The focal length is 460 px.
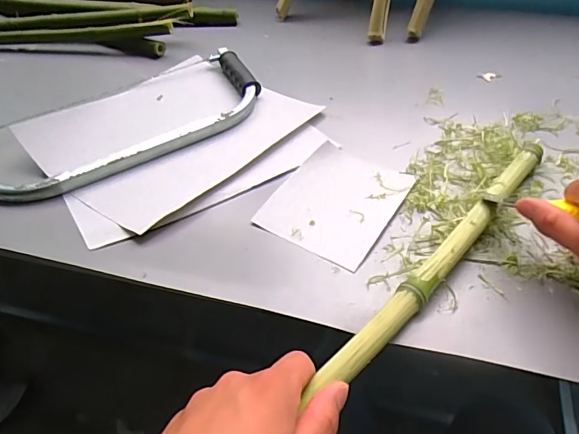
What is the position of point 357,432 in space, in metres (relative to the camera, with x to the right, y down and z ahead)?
(0.088, 0.283, 0.600)

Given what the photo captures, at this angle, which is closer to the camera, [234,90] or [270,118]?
[270,118]

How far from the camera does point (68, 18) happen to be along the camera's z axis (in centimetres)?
72.2

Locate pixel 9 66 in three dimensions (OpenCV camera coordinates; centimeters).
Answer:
(-41.1, -22.1, 66.2)

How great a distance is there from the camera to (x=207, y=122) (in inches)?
20.53

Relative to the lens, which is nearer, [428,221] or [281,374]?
[281,374]

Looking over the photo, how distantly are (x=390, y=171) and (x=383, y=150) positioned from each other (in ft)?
0.129

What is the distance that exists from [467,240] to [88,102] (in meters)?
0.457

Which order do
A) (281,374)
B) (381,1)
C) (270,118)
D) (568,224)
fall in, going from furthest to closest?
1. (381,1)
2. (270,118)
3. (568,224)
4. (281,374)

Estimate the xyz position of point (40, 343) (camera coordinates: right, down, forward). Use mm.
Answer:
(-637, 324, 1156)

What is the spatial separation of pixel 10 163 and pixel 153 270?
23.2 centimetres

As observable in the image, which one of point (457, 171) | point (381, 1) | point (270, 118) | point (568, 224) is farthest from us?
point (381, 1)

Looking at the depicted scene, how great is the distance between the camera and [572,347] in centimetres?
32.1

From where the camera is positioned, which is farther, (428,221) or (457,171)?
(457,171)

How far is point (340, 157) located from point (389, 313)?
0.211 m

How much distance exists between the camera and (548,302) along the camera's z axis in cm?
35.2

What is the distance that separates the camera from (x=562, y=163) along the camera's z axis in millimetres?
473

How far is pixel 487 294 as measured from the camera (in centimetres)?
36.1

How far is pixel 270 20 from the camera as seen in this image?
76.1 cm

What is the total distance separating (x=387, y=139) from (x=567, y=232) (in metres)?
0.231

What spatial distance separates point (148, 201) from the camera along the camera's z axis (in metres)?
0.437

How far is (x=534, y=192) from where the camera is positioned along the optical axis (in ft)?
1.459

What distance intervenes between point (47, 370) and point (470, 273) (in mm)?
1151
